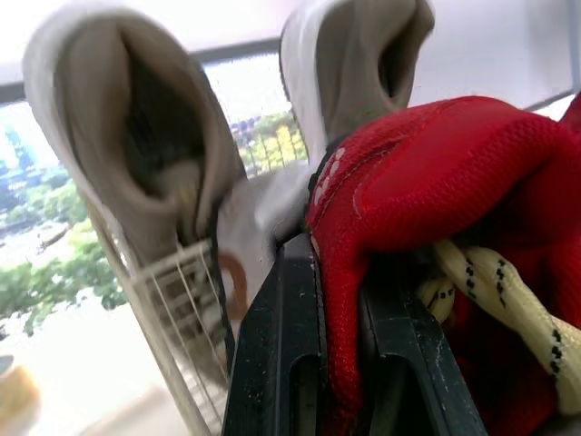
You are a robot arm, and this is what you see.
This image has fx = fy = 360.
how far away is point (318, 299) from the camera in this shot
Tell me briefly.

The scene depth at point (318, 299) is 6.5 centimetres.

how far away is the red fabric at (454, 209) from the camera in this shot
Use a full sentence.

The scene depth at the red fabric at (454, 209) is 5.9 centimetres.

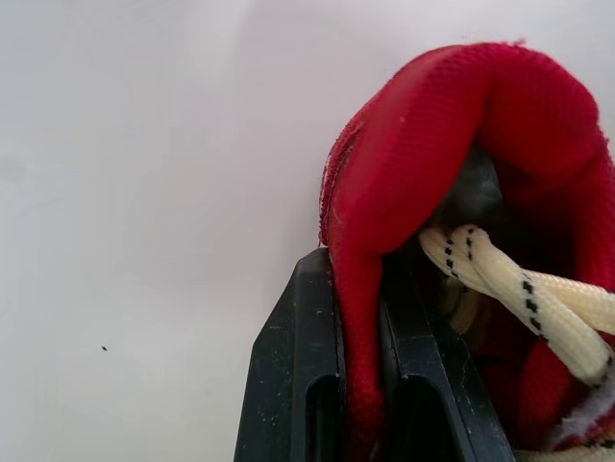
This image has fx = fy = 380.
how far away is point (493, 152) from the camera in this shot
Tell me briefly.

The scene depth at point (493, 152) is 6.7 centimetres.

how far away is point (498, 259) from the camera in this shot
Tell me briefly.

The scene depth at point (498, 259) is 6.3 centimetres.

